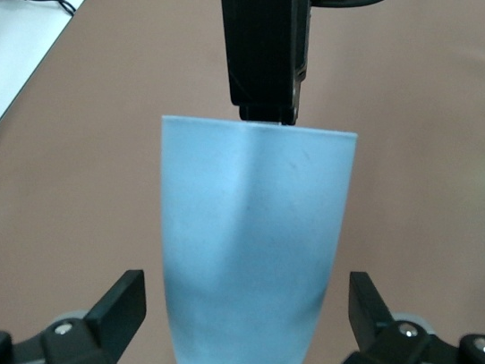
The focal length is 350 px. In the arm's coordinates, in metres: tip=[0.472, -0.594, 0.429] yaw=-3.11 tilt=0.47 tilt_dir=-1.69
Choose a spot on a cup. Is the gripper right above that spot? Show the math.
Cup: pixel (252, 229)
Spot straight below the gripper: (246, 292)
Gap right in the picture ≈ 0.002 m
Gap up in the picture ≈ 0.023 m
Picture right, in the arm's axes = (cos(yaw), sin(yaw)) = (cos(-3.11), sin(-3.11)) = (-1.000, -0.032)
Picture up, in the arm's axes = (-sin(yaw), cos(yaw)) = (0.032, -1.000)
Move = gap right · picture right + gap up · picture up = 0.002 · (-1.000, -0.032) + 0.023 · (0.032, -1.000) = (-0.001, -0.023) m
Target = tip + move = (0.472, -0.594) + (-0.001, -0.023) = (0.471, -0.617) m
Length of the move = √((-0.001)² + (-0.023)²) = 0.023 m
Lined up (within 0.02 m)? 0.023 ≥ 0.02, so no
